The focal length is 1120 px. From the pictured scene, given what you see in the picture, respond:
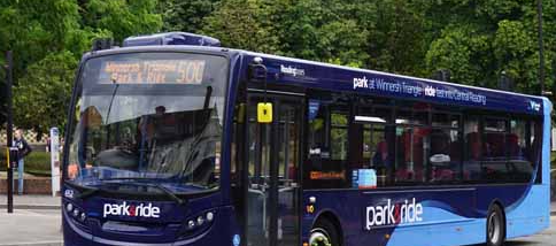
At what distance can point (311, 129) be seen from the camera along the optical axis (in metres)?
14.3

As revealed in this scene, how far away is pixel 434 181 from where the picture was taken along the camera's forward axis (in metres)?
17.4

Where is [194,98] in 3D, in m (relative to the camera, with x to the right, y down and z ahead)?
(-0.96, -0.28, 12.94)

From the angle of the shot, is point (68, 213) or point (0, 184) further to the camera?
point (0, 184)

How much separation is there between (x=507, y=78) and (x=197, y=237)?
1159 centimetres

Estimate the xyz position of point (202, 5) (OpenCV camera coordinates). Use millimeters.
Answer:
(-3533, -5531, 52913)

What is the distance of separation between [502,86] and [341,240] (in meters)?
8.21

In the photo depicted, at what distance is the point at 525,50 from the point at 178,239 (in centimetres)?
3344

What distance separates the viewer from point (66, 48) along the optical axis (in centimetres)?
4237

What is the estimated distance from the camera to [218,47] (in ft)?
43.7

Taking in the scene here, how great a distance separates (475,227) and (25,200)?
17020 mm

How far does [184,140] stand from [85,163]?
1.40 metres

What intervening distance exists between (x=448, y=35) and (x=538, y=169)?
25.9 meters

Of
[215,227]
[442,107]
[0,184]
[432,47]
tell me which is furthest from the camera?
[432,47]

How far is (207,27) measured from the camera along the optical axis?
48304 millimetres

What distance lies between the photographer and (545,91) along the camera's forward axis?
144 feet

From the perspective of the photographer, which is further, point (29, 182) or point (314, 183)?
point (29, 182)

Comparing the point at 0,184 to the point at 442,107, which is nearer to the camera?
the point at 442,107

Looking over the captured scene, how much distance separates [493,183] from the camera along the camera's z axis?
1946 centimetres

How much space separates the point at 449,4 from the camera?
157ft

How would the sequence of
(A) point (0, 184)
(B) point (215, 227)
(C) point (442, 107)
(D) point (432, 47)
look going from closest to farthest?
1. (B) point (215, 227)
2. (C) point (442, 107)
3. (A) point (0, 184)
4. (D) point (432, 47)

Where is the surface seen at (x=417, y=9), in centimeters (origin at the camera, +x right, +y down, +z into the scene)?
(623, -505, 5006)

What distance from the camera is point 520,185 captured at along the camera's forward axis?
2063cm
